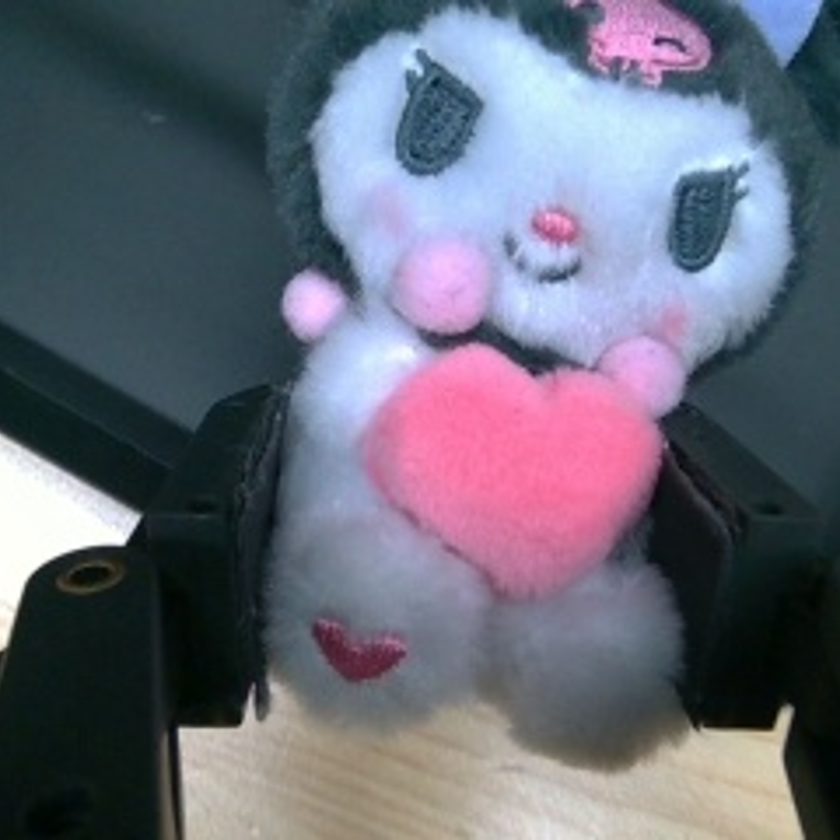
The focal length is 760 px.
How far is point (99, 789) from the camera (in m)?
0.05
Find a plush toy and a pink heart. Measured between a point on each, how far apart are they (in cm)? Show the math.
Plush toy: pixel (544, 155), depth ≈ 7.1 cm
Pink heart: pixel (516, 460), depth ≈ 7.3 cm
Gap across the image ≈ 2.9 cm
Depth gap = 7.3 - 7.1 = 0.2 cm
Straight-line distance = √(gap across the image² + depth gap²) = √(2.9² + 0.2²) = 2.9 cm
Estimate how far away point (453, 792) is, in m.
0.15
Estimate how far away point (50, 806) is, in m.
0.05
